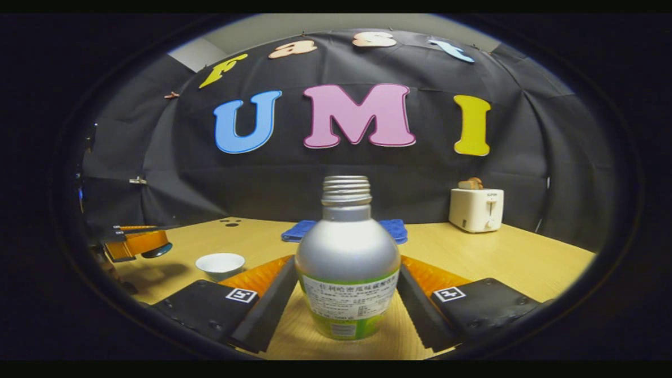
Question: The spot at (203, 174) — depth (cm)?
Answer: Approximately 57.4 cm.

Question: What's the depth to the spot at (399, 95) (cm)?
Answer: Approximately 50.8 cm.

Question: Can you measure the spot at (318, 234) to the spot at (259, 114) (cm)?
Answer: Approximately 64.2 cm.

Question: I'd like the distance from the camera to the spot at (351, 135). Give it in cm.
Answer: Approximately 56.2 cm.

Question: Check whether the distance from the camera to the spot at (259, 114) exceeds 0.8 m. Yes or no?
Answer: No.

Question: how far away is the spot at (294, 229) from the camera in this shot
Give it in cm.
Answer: Approximately 50.9 cm.

